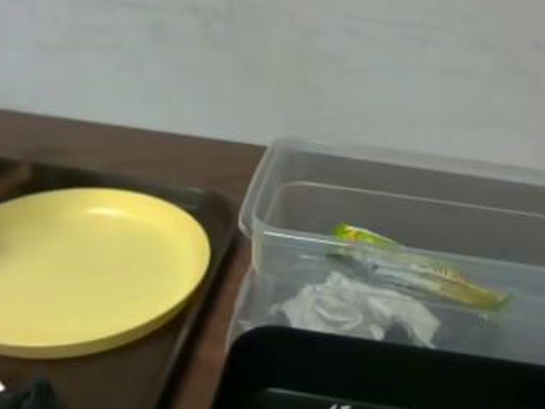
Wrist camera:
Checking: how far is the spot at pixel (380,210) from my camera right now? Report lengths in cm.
Approximately 38.3 cm.

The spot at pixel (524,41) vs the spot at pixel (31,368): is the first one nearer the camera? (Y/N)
N

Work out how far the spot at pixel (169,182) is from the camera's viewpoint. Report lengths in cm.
Somewhere near 51.5 cm.

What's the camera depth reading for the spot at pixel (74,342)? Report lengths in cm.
I'd estimate 30.4 cm.

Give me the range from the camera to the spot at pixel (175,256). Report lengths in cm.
It's roughly 40.1 cm from the lens.

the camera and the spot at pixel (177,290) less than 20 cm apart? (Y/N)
N

